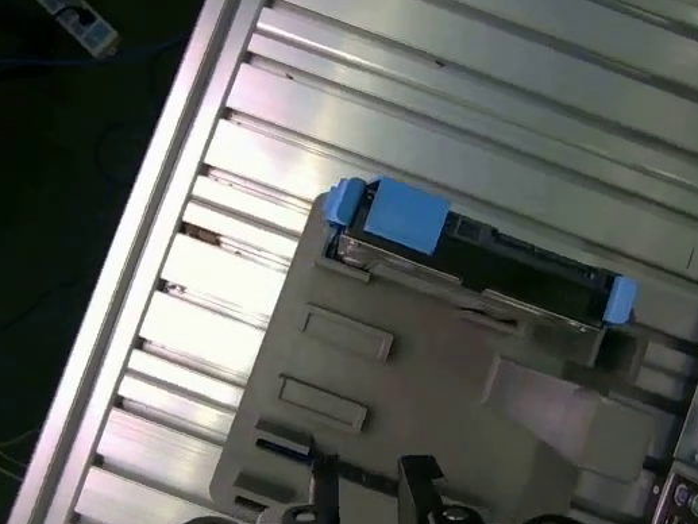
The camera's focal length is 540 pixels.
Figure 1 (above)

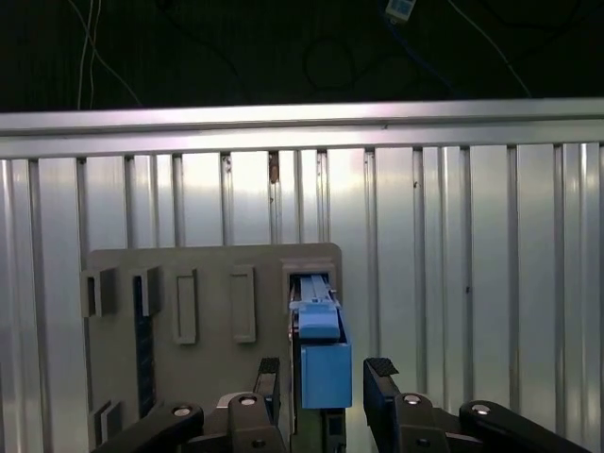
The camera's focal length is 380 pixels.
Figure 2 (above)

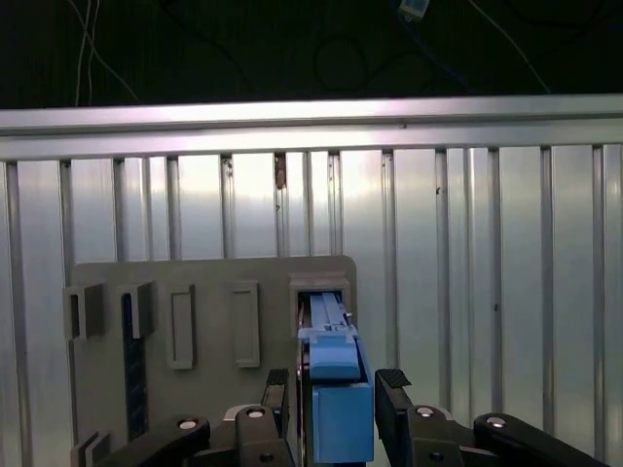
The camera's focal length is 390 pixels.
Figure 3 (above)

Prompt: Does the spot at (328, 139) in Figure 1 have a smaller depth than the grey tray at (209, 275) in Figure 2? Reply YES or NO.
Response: NO

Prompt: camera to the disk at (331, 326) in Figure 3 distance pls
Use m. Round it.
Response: 0.17 meters

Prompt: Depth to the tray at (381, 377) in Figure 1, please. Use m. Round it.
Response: 0.33 meters

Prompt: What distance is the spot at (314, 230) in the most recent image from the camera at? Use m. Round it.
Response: 0.29 meters

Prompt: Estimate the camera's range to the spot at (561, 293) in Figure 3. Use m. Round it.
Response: 0.29 meters

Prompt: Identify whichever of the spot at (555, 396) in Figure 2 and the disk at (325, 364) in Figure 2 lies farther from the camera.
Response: the spot at (555, 396) in Figure 2

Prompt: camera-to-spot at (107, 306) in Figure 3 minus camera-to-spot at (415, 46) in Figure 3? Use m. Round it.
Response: -0.78 meters

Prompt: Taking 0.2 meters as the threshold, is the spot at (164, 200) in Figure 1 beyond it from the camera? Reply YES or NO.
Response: YES

